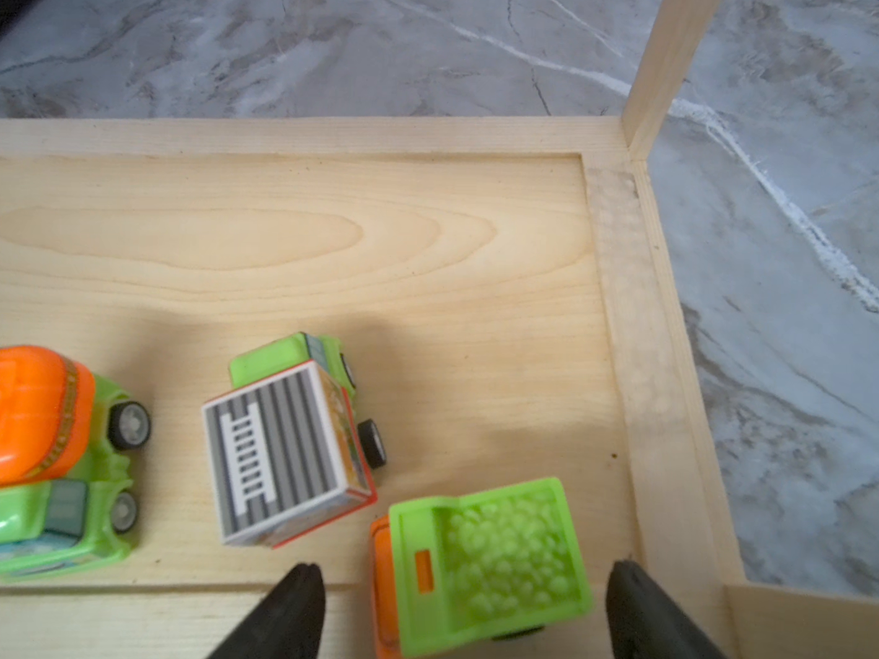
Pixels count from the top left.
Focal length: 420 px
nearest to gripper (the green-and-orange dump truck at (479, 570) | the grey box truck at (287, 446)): The green-and-orange dump truck
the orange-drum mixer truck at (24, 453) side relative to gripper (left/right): Left
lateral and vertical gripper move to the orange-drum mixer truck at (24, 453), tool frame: 0.097 m left, then 0.028 m up
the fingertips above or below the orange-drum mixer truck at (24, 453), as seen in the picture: Below
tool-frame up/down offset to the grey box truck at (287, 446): 0.029 m up
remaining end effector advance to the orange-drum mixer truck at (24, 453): 0.007 m
